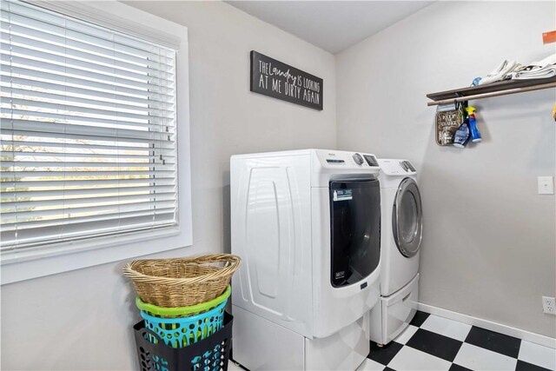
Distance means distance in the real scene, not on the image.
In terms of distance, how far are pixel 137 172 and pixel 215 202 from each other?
546 mm

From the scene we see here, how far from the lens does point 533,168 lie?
1882 mm

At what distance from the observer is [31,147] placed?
125cm

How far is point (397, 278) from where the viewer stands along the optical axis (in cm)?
201

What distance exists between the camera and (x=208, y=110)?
1924mm

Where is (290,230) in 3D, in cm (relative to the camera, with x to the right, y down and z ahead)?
(7, 24, 145)

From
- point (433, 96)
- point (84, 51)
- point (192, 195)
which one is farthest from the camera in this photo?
point (433, 96)

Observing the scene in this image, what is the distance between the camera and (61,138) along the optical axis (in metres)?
1.32

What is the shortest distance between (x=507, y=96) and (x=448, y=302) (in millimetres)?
1643

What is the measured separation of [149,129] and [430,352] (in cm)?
231

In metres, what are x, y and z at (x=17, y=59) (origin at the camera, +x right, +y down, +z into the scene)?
(-1.15, -0.56, 1.22)

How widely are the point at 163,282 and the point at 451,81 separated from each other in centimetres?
250

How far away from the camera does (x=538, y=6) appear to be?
185cm

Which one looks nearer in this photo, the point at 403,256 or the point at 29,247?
the point at 29,247

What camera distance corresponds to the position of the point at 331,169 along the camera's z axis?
4.44ft

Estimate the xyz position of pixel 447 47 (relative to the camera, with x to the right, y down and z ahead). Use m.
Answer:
(1.38, -1.12, 2.24)

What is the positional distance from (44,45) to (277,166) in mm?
1232

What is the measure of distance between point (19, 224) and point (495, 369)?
2.66 meters

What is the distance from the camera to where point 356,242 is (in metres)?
1.55

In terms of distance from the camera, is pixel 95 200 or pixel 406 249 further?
pixel 406 249

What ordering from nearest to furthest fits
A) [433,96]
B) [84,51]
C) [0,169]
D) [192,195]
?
[0,169]
[84,51]
[192,195]
[433,96]

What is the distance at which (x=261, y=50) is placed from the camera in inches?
90.4

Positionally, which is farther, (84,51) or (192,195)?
(192,195)
